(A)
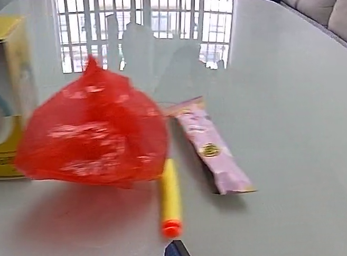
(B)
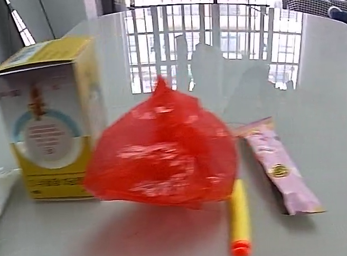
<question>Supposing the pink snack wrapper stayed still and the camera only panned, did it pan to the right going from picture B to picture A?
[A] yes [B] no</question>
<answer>A</answer>
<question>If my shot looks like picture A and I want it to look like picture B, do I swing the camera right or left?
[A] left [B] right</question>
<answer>A</answer>
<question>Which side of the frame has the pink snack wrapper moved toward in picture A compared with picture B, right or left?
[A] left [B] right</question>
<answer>A</answer>
